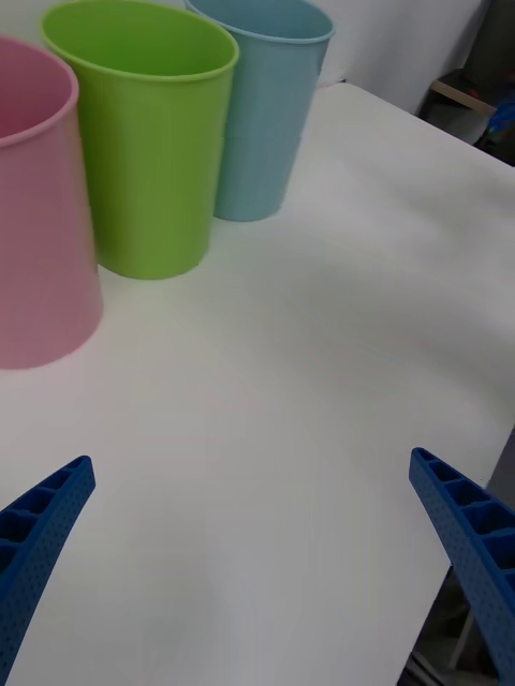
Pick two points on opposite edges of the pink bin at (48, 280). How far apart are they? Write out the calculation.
Real size ≈ 24.8 cm
Edges: (50, 55), (50, 360)
Size in pixels = 360 - 55 = 305 px
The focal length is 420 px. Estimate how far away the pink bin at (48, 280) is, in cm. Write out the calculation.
Depth = focal length × real size / size in pixels = 420 × 24.8 / 305 = 34.2 cm
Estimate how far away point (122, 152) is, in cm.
36.0
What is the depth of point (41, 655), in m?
0.276
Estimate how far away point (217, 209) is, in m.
0.565
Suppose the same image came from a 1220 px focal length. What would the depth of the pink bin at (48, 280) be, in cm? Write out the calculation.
Depth = focal length × real size / size in pixels = 1220 × 24.8 / 305 = 99.2 cm
